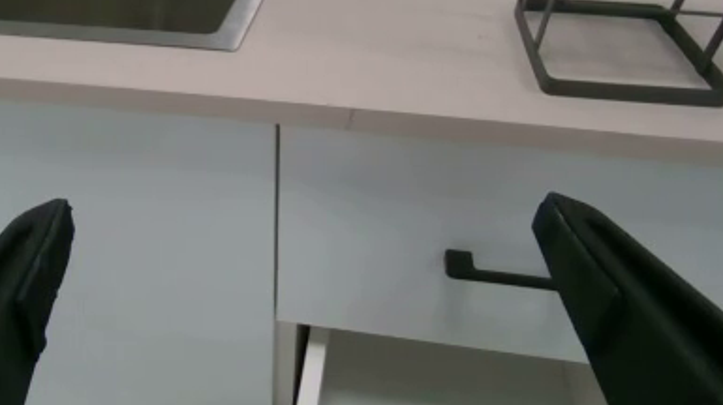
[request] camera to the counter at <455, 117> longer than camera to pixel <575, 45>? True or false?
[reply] false
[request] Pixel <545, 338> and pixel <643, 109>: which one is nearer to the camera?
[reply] pixel <643, 109>
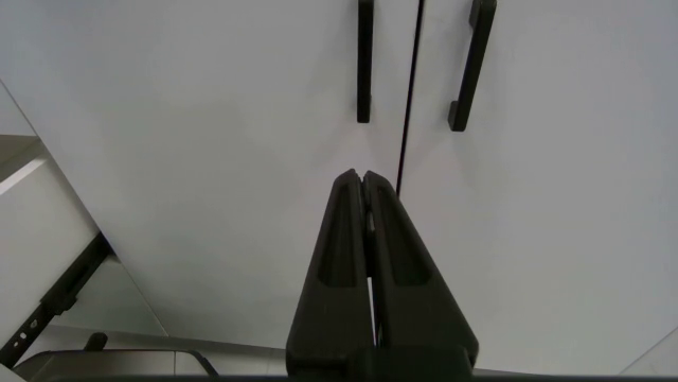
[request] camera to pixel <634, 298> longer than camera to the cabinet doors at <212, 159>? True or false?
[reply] true
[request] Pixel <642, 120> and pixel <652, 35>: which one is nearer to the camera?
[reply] pixel <652, 35>
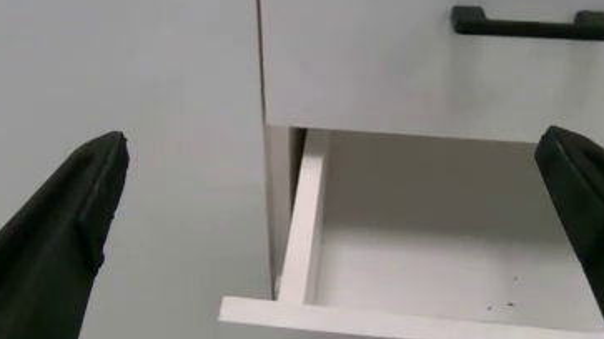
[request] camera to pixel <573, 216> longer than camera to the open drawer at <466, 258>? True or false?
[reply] false
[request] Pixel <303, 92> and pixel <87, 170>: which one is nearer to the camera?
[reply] pixel <87, 170>
